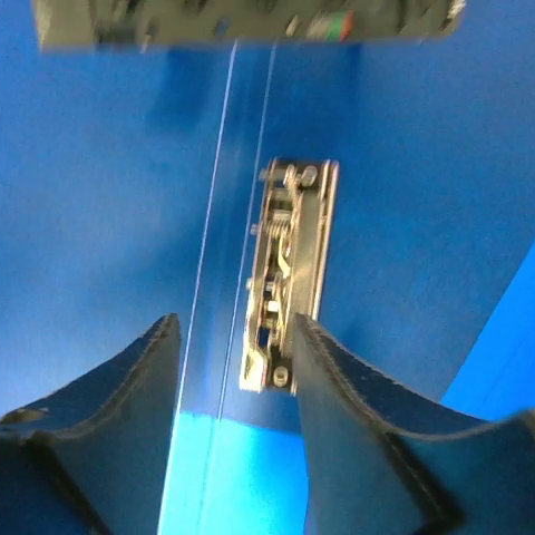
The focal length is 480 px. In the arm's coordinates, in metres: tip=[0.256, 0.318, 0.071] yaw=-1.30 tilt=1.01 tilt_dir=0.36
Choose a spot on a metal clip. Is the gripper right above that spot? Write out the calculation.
Metal clip: pixel (288, 268)
Where the gripper would land: (256, 325)
Offset right in the image ≈ 0.014 m
Offset up in the image ≈ 0.024 m
Image right, in the arm's axes = (cos(yaw), sin(yaw)) = (cos(-1.30), sin(-1.30)) = (0.267, -0.964)
Image up, in the arm's axes = (-sin(yaw), cos(yaw)) = (0.964, 0.267)
Move = offset right · image right + offset up · image up = 0.014 · (0.267, -0.964) + 0.024 · (0.964, 0.267) = (0.027, -0.007) m
Goal = tip + move = (0.256, 0.318) + (0.027, -0.007) = (0.283, 0.311) m
Distance to move = √(0.027² + (-0.007)²) = 0.028 m
Lined up (within 0.02 m)? 0.028 ≥ 0.02, so no
